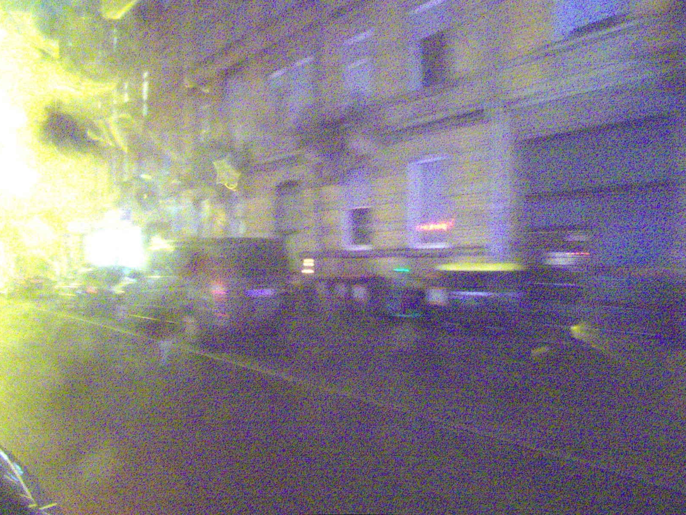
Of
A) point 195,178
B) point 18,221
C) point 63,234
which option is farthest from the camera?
point 18,221

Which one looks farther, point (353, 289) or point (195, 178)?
point (195, 178)

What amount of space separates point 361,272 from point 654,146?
21.7 feet

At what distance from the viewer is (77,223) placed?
2426 cm

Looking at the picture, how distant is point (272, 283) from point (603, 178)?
20.7ft

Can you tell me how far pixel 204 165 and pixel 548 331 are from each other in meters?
11.7

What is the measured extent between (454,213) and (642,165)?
11.4ft

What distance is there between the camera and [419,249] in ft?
32.4

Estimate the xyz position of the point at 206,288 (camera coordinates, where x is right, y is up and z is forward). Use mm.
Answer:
(-2337, -522, 7419)

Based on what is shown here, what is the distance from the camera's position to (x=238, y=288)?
744 cm

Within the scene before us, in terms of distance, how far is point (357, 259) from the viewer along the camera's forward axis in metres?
11.3

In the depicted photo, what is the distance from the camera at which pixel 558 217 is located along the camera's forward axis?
8.19m

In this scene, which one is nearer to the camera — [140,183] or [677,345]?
[677,345]

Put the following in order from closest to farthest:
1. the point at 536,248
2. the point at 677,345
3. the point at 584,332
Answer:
the point at 677,345 < the point at 584,332 < the point at 536,248

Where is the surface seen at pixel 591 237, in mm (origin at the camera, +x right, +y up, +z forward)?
(4582, 365, 7794)

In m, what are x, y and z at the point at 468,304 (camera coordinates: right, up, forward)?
(2.25, -0.81, 7.63)

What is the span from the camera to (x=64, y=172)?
93.3 ft

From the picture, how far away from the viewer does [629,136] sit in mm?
7360

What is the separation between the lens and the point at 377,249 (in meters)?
10.7

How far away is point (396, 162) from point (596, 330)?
18.5 ft

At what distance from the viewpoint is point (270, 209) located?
13665 mm

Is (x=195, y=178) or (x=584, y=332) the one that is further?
(x=195, y=178)

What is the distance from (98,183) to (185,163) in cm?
1042
